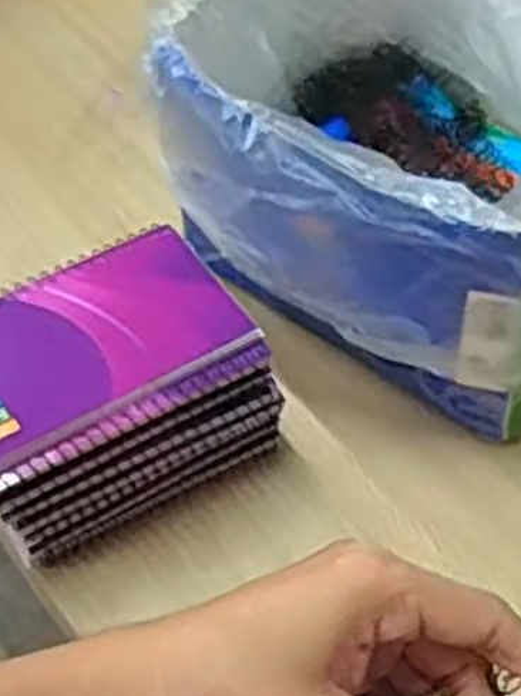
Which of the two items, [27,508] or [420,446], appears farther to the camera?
[420,446]

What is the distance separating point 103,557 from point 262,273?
0.154 m

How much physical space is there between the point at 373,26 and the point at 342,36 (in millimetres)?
19

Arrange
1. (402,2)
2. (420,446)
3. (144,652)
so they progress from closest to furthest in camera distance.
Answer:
(144,652) → (420,446) → (402,2)

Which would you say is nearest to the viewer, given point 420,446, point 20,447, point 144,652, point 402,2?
point 144,652

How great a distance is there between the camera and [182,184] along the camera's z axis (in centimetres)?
53.2

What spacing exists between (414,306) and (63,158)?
0.321 m

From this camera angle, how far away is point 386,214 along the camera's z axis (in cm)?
41.9

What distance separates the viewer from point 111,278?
475 mm

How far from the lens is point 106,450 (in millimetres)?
437

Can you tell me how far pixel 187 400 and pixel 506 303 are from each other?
5.62 inches

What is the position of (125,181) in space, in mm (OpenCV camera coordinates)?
(-84, -104, 671)

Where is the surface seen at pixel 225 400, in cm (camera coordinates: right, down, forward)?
(-1.5, 2.3, 45.5)

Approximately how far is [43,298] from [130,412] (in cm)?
7.1

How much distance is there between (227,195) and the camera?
46.9 cm

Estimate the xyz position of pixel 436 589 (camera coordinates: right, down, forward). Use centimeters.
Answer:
(5.0, 7.0, 29.1)

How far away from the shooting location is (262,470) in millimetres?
508

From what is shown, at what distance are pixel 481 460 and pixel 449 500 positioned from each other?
0.028 meters

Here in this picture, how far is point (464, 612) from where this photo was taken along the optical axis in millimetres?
291

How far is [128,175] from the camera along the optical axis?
672 mm

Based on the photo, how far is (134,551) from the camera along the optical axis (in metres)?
0.494

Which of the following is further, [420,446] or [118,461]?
[420,446]

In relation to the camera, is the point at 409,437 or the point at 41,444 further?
the point at 409,437
